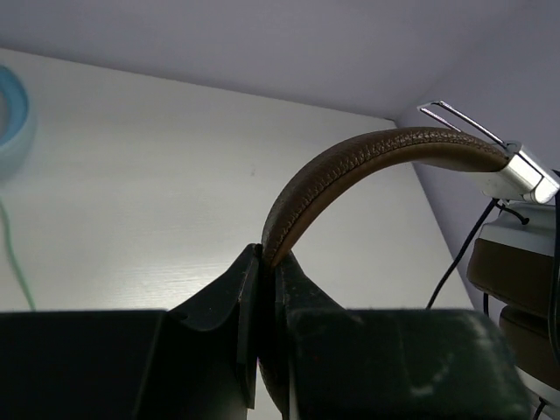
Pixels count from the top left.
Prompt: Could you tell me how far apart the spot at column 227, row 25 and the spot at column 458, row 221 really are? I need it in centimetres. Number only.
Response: 62.2

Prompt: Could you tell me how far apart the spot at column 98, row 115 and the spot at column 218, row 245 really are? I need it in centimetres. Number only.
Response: 26.8

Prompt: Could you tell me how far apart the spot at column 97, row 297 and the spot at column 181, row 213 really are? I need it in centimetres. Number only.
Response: 15.9

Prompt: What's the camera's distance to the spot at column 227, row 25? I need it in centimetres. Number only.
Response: 55.5

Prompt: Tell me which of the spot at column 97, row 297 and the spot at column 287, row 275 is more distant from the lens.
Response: spot at column 97, row 297

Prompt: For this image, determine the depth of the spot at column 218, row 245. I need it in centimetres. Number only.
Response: 51.3

